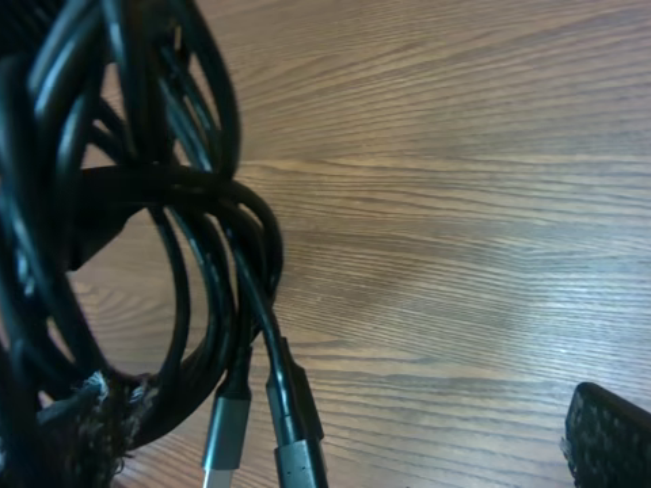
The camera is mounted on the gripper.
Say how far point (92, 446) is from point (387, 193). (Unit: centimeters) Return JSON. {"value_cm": 32.6}
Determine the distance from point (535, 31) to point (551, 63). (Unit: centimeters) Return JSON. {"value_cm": 3.5}
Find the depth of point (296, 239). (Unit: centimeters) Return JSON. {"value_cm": 41.9}
